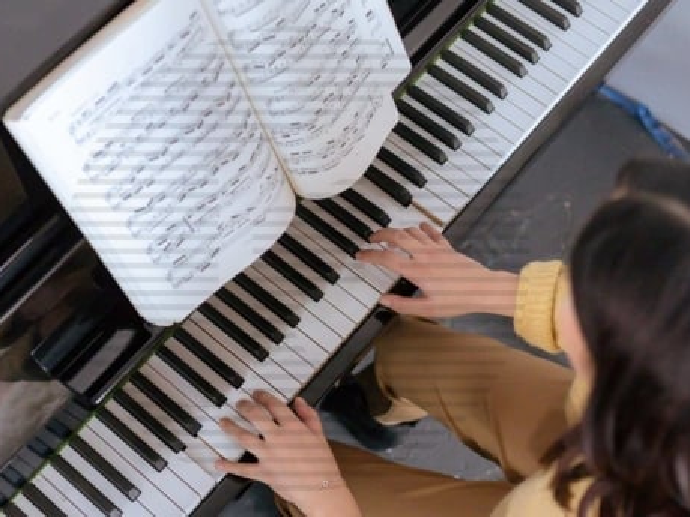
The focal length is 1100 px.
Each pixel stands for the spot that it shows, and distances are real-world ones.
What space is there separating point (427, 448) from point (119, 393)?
0.75 metres

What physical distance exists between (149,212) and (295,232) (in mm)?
331

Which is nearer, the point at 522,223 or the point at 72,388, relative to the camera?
the point at 72,388

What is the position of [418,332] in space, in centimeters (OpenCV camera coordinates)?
(10, 10, 147)

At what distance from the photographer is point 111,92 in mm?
837

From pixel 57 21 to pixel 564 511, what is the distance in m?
0.63

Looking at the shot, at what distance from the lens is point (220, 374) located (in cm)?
118

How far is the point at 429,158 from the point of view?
131 centimetres

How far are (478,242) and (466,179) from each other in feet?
2.06

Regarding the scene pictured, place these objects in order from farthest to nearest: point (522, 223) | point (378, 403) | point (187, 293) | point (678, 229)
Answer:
point (522, 223) > point (378, 403) > point (187, 293) > point (678, 229)

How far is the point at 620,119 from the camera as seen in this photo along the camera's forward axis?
206 centimetres

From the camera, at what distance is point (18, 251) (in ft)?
3.10

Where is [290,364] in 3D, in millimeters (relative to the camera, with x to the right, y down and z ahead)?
(-59, 116, 1202)

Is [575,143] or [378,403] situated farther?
[575,143]

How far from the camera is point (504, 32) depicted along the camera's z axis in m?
1.38

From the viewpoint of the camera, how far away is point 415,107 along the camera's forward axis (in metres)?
1.33

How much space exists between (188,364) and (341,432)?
63 cm

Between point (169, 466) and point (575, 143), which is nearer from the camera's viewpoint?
point (169, 466)

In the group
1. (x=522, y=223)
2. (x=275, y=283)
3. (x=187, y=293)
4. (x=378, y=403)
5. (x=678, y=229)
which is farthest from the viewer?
(x=522, y=223)

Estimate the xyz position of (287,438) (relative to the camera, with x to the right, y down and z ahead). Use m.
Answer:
(-0.06, 0.19, 1.16)

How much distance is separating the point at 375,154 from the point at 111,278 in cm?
34

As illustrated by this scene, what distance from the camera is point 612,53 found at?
4.63ft

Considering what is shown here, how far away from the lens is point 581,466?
38.7 inches
